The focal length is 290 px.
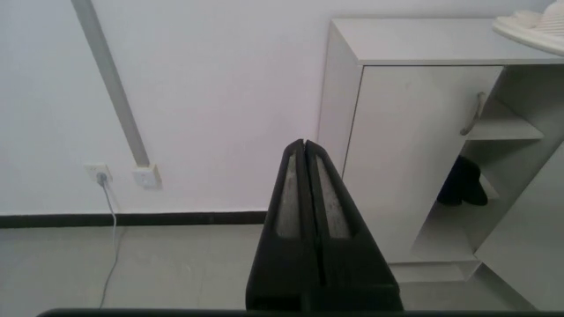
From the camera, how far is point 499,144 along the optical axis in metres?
0.90

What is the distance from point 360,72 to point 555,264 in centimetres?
79.7

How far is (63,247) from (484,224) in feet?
5.35

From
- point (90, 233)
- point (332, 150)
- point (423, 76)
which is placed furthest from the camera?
point (90, 233)

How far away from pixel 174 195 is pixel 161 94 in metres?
0.45

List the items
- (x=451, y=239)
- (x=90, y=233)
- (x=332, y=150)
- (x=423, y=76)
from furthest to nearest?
(x=90, y=233) → (x=451, y=239) → (x=332, y=150) → (x=423, y=76)

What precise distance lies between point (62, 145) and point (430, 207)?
1.22 meters

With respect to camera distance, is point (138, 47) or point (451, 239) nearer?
point (138, 47)

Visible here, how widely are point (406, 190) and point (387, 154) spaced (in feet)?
0.51

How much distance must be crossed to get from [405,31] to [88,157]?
3.569ft

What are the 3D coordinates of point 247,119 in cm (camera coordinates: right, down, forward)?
(-10.8, -14.1, 95.4)

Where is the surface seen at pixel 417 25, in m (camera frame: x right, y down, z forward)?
(0.341, -0.339, 0.703)

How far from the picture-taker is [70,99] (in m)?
0.88

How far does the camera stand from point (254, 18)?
29.87 inches

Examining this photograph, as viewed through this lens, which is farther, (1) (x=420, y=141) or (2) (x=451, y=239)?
(2) (x=451, y=239)

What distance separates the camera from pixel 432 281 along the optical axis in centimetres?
111.5

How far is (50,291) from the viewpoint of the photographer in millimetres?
1066

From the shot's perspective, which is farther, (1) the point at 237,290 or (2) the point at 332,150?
(1) the point at 237,290

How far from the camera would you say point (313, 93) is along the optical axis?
35.55 inches

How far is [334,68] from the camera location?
71.9 centimetres

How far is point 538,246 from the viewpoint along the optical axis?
80.0cm

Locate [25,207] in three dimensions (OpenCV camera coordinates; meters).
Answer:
(-1.062, 0.192, 1.187)

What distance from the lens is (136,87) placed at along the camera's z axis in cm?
86.6
